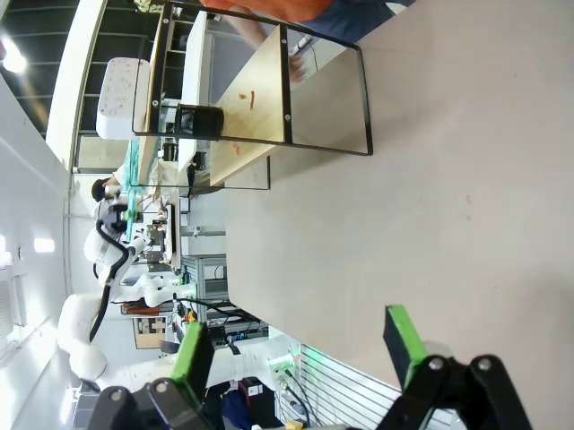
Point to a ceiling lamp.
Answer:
(13, 60)

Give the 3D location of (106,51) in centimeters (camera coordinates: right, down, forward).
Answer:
(-343.2, -322.6, 483.9)

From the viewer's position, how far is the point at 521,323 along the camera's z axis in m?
0.28

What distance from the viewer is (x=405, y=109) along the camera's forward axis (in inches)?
17.13

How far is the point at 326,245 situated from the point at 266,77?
1.092 ft

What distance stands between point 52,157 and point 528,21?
17.038ft

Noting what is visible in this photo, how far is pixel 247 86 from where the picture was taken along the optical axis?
543 mm

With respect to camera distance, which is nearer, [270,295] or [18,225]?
[270,295]

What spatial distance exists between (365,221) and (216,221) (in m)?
3.75

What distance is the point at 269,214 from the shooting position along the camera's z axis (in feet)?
2.81

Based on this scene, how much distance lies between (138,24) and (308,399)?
6.80 metres

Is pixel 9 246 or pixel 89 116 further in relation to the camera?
pixel 89 116

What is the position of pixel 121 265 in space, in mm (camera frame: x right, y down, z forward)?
(-561, 150, 988)

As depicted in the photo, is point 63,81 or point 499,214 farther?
point 63,81

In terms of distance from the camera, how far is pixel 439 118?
0.38 meters

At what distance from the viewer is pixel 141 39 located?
16.887ft

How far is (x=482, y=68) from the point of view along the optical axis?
31.3cm

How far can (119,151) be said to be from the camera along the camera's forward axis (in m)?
5.42
